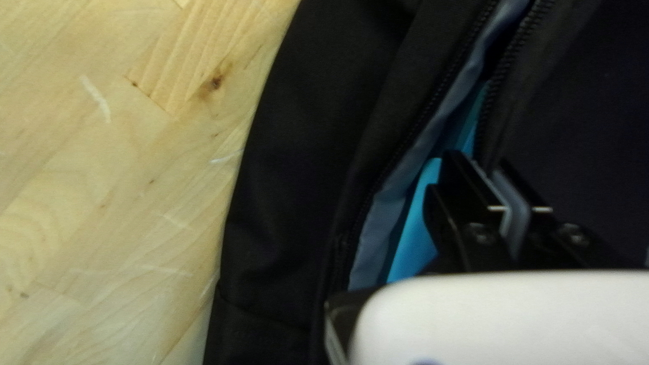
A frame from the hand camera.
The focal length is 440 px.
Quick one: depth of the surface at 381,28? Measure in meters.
0.207m
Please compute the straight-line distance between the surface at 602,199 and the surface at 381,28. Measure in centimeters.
18.6cm
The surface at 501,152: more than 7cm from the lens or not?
yes
